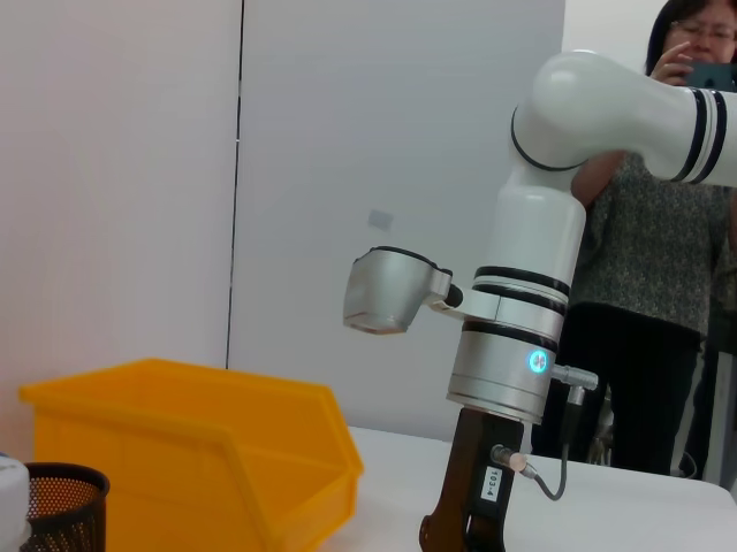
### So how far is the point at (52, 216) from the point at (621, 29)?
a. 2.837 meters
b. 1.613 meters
b

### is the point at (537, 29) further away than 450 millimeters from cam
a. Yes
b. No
a

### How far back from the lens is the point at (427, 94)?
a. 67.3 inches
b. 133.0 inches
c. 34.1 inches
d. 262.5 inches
c

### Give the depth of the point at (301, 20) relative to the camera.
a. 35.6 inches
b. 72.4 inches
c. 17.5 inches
a

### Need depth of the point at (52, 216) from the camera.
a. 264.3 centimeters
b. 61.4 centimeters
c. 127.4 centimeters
b

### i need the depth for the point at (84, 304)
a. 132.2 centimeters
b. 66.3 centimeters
b

